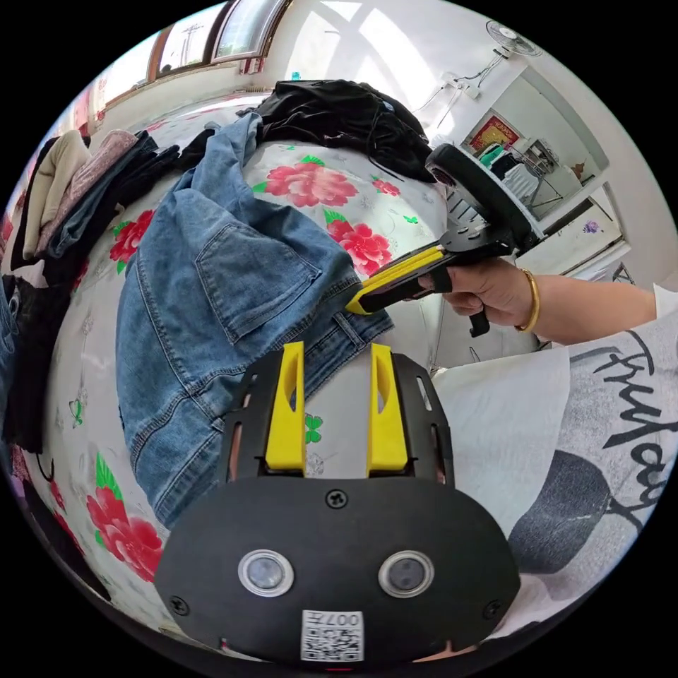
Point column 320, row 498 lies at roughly 5 cm from the camera.
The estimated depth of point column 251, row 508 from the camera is 4 cm.
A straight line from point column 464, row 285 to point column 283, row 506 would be 18 cm long.
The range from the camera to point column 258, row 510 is 4 cm.
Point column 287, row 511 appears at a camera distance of 4 cm.
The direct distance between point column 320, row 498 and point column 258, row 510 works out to 2 cm.
